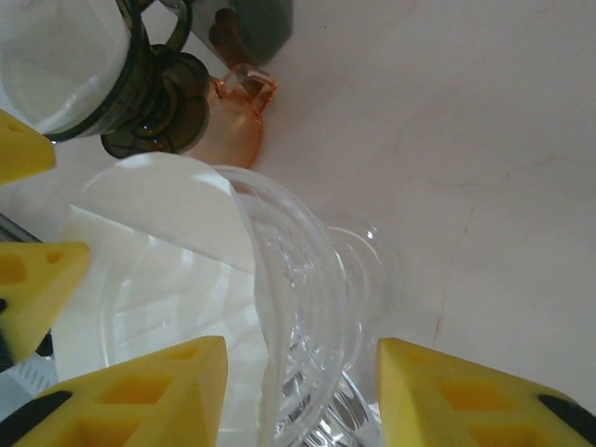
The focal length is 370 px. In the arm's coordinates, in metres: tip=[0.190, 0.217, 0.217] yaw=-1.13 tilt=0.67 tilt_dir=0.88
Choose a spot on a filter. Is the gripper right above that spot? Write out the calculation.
Filter: at (158, 250)
Where the gripper would land: (384, 299)
Error right in the picture ≈ -0.070 m
Error up in the picture ≈ 0.029 m
Picture right, in the arm's axes = (cos(yaw), sin(yaw)) = (cos(-1.13), sin(-1.13)) = (0.427, -0.904)
Picture up, in the arm's axes = (-sin(yaw), cos(yaw)) = (0.904, 0.427)
Move = error right × picture right + error up × picture up = -0.070 × (0.427, -0.904) + 0.029 × (0.904, 0.427) = (-0.004, 0.076) m
New position = tip + move = (0.190, 0.217) + (-0.004, 0.076) = (0.186, 0.293) m
Length of the move = √((-0.004)² + 0.076²) = 0.076 m
Lined up (within 0.02 m)? 0.076 ≥ 0.02, so no
